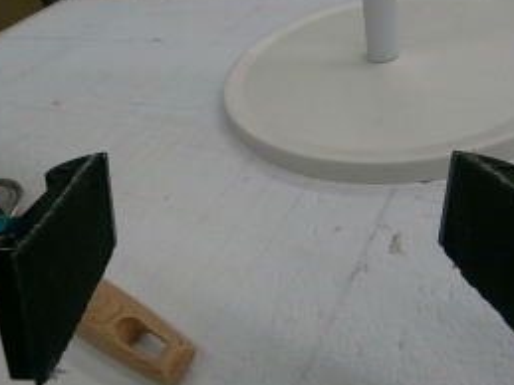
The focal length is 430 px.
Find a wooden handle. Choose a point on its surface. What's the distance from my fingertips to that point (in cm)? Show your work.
Where the fingertips would meet: at (265, 185), depth ≈ 11.2 cm
Wooden handle: at (120, 324), depth ≈ 16.1 cm
Ahead = object depth − fingertip depth = 16.1 − 11.2 = 4.9 cm
Right of the fingertips ≈ -5.1 cm
Down from the fingertips ≈ 5.5 cm
Total distance = √(ahead² + right² + down²) = √(4.9² + (-5.1)² + 5.5²) = 9.0 cm
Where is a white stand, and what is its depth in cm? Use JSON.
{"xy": [354, 118], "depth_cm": 22.8}
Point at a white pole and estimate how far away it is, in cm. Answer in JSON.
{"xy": [382, 16], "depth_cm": 24.9}
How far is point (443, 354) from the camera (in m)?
0.138
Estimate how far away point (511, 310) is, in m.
0.080
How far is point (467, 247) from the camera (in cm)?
9.2
